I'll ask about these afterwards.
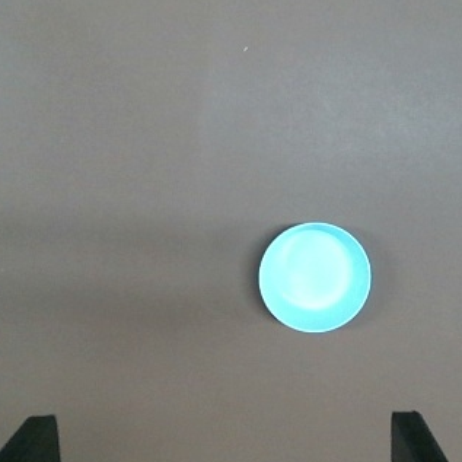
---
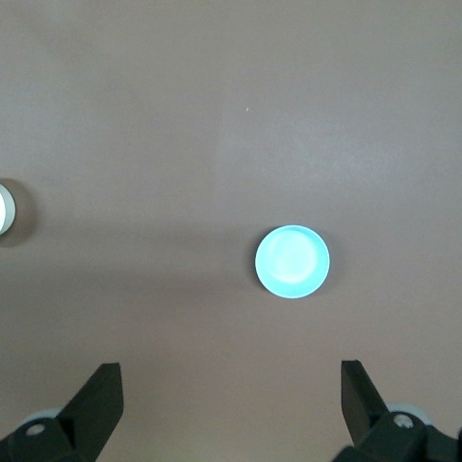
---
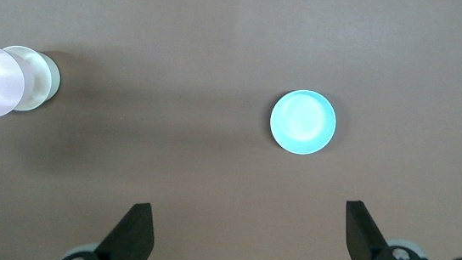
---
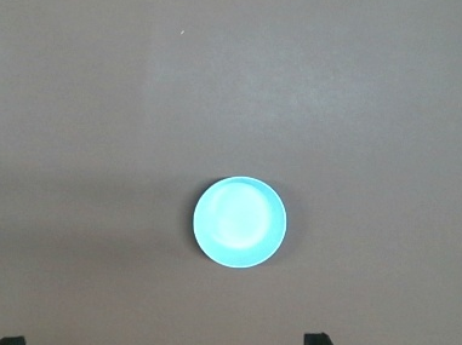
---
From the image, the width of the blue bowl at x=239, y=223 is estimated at 4.8in.
